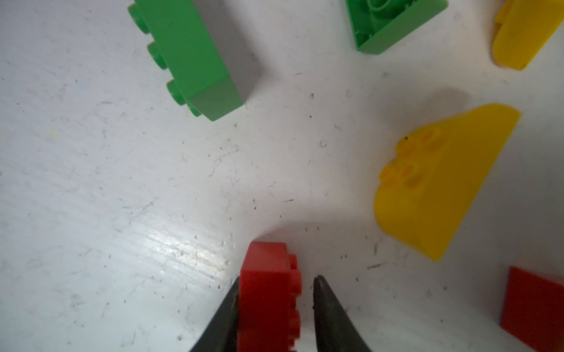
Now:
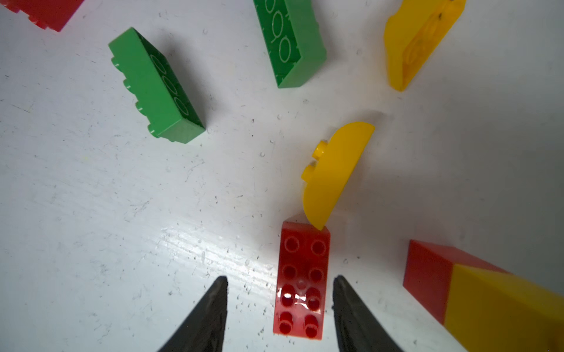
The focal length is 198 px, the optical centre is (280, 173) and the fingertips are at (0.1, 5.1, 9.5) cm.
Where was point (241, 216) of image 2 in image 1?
[289, 229]
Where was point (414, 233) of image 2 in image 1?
[514, 259]
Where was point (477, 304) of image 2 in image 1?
out of view
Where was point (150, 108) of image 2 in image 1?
[175, 55]
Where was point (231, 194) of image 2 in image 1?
[276, 198]
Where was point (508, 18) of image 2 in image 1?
out of view
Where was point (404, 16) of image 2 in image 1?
out of view
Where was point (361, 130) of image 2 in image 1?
[504, 115]
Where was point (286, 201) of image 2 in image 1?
[353, 210]
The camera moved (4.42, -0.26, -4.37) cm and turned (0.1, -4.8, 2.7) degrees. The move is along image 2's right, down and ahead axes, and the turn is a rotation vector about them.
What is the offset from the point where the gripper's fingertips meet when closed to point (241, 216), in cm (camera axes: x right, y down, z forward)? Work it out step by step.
In image 1: (289, 229)
Lens distortion: small
Without the rotation = (289, 229) rotated by (-0.1, 4.8, -2.7) degrees = (308, 229)
Disparity in x = 308 - 241 = 67 px
Pixels from centre = 308 - 280 = 28 px
Depth = (focal length * move right - pixels from centre * move ahead) / disparity = (198 * 4.42 - 28 * (-4.37)) / 67 = (875.16 - (-122.36)) / 67 = 997.52 / 67 = 14.9 cm
Right of the camera ~ -3.0 cm
Down from the camera ~ 3.0 cm
From the fingertips = (right, down, depth) - fingertips = (-3.0, 3.0, 14.9) - (0.1, 5.1, 9.5) = (-3.1, -2.1, 5.4) cm
Between the fingers? no
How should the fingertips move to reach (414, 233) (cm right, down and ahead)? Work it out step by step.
In image 1: (514, 259)
Lens distortion: small
Without the rotation = (514, 259) rotated by (-0.1, 4.8, -2.7) degrees = (563, 257)
Disparity in x = 563 - 414 = 149 px
Pixels from centre = 563 - 280 = 283 px
Depth = (focal length * move right - pixels from centre * move ahead) / disparity = (198 * 4.42 - 283 * (-4.37)) / 149 = (875.16 - (-1236.71)) / 149 = 2111.87 / 149 = 14.2 cm
Right of the camera ~ 9.6 cm
Down from the camera ~ 4.0 cm
From the fingertips = (right, down, depth) - fingertips = (9.6, 4.0, 14.2) - (0.1, 5.1, 9.5) = (9.5, -1.1, 4.7) cm
Between the fingers? no
